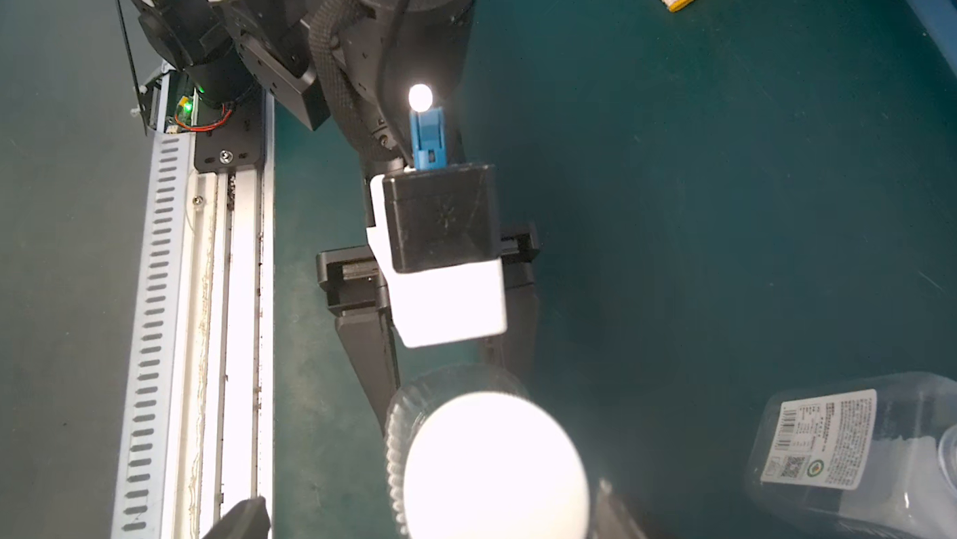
<question>The bottle at pixel [897, 463] — how far ahead of the fingertips along the approach axis?
A: 11.3 cm
B: 18.1 cm</question>
<answer>A</answer>
<question>Is the bottle at pixel [897, 463] rightward of where the gripper currently is?
A: No
B: Yes</question>
<answer>B</answer>
